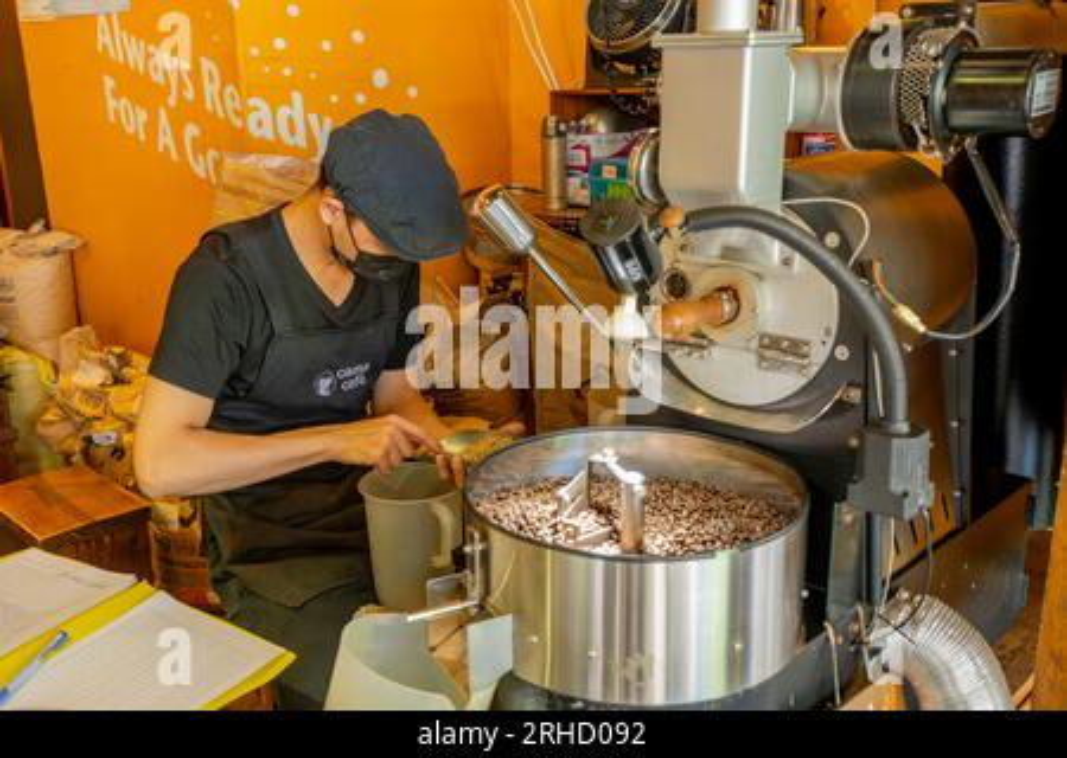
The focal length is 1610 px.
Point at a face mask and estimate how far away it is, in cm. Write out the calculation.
Position in the image: (371, 264)
Edge pixels: (330, 247), (409, 275)
Size in the image = √((409 - 330)² + (275 - 247)²) = 84 px
Real size ≈ 14.8 cm
Depth = focal length · real size / size in the image = 1610 · 14.8 / 84 = 283.7 cm
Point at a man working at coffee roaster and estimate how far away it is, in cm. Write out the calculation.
Position in the image: (302, 387)
Edge pixels: (283, 704), (363, 117)
Size in the image = √((363 - 283)² + (704 - 117)²) = 592 px
Real size ≈ 105.6 cm
Depth = focal length · real size / size in the image = 1610 · 105.6 / 592 = 287.2 cm
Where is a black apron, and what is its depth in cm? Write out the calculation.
Position in the image: (297, 396)
Edge pixels: (273, 221), (288, 605)
Size in the image = √((288 - 273)² + (605 - 221)²) = 384 px
Real size ≈ 70.6 cm
Depth = focal length · real size / size in the image = 1610 · 70.6 / 384 = 296.0 cm
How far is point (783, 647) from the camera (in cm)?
208.9
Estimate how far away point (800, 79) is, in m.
2.144
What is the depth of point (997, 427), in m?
2.671
